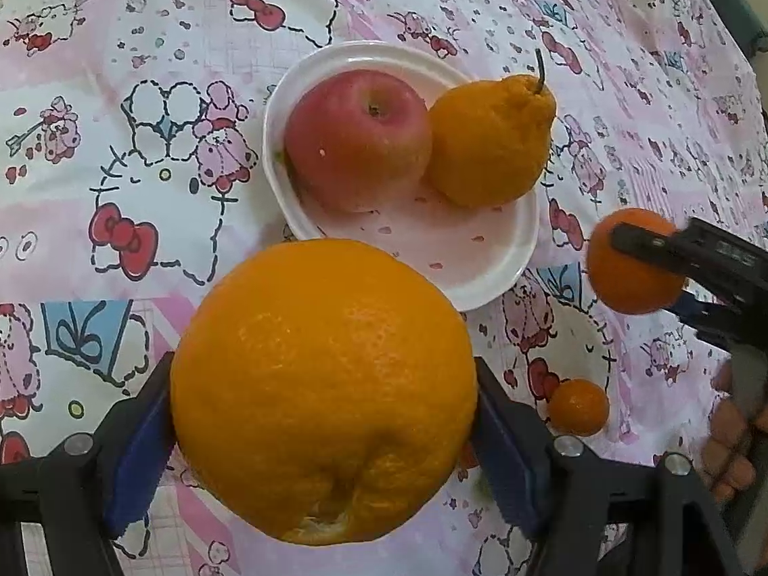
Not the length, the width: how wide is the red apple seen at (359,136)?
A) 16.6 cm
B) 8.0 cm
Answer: B) 8.0 cm
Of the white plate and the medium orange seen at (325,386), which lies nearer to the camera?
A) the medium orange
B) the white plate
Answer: A) the medium orange
